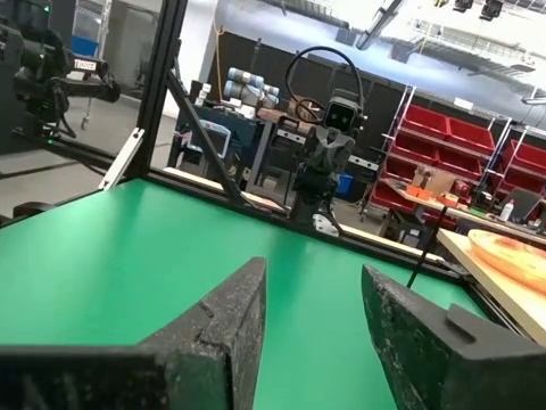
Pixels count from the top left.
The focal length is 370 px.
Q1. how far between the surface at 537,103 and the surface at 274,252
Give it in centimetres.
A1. around 513.8 centimetres

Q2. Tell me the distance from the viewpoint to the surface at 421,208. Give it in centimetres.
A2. around 296.5 centimetres

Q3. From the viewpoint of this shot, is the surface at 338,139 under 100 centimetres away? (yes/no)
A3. yes

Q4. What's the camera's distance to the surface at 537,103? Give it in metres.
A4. around 4.414 metres

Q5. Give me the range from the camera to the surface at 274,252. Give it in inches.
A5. around 24.4 inches

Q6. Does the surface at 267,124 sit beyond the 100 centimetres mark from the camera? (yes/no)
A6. yes

